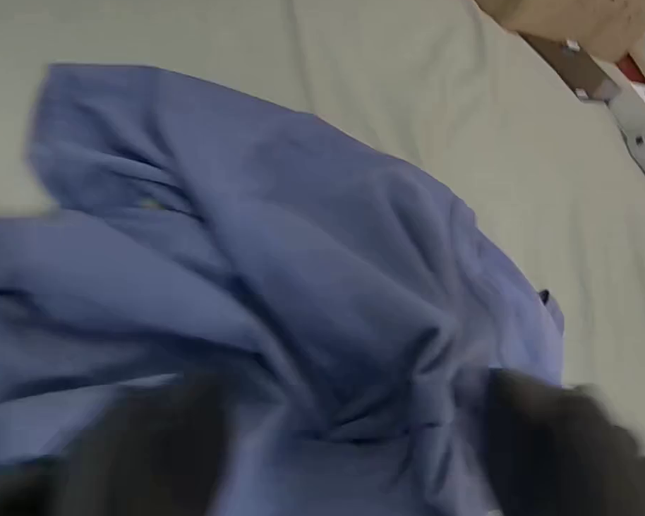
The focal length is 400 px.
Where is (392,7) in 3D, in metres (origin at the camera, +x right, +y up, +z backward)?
(0.084, 0.313, -0.432)

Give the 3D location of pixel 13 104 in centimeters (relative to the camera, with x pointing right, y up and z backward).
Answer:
(-22.7, 10.1, -22.1)

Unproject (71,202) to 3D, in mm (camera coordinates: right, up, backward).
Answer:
(-151, 28, -210)

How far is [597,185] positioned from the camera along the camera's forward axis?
1.343 feet

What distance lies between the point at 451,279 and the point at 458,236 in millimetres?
33

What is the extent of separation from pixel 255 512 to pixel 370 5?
50.0 centimetres

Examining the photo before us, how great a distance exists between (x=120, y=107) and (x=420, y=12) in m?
0.411

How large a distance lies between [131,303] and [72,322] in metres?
0.036

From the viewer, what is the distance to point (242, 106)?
25.9cm

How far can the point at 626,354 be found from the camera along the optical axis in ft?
0.993

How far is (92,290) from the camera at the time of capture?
177 mm

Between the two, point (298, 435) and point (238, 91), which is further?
point (238, 91)

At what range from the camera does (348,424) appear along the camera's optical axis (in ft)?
0.635

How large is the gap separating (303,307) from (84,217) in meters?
0.124

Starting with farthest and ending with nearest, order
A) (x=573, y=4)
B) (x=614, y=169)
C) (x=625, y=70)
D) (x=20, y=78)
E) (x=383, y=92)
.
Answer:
(x=625, y=70) → (x=573, y=4) → (x=614, y=169) → (x=383, y=92) → (x=20, y=78)

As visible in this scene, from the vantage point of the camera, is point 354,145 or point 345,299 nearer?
point 345,299

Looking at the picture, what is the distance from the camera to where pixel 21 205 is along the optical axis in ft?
0.658

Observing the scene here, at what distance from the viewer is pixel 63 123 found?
0.221 meters

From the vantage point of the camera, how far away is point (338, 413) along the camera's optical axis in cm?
19.9

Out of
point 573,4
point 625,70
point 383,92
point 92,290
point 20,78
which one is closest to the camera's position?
point 92,290

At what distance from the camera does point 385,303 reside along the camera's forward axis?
0.192 metres

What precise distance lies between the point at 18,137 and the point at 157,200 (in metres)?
0.121

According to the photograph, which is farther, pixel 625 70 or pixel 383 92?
pixel 625 70
